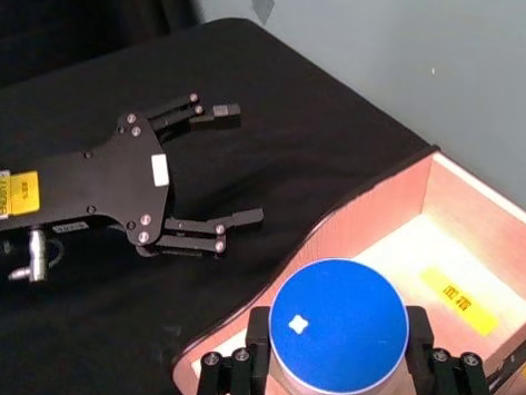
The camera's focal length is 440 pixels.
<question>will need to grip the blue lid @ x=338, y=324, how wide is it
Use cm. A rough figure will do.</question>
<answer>approx. 5 centimetres</answer>
